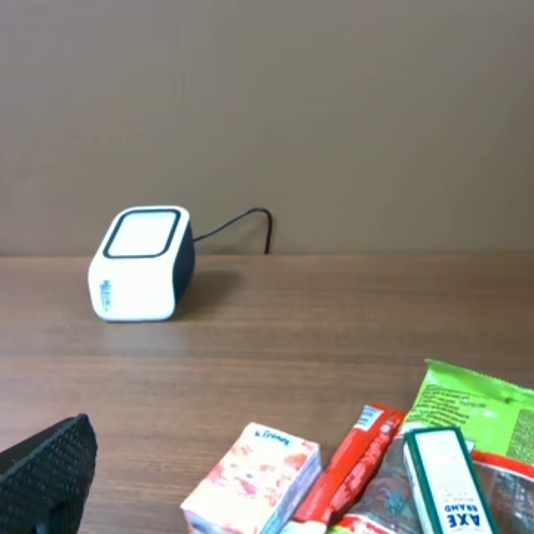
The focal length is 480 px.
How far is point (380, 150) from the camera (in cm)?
57.8
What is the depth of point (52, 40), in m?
0.559
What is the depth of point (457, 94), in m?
0.542
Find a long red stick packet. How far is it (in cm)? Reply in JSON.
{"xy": [338, 487], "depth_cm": 28.2}
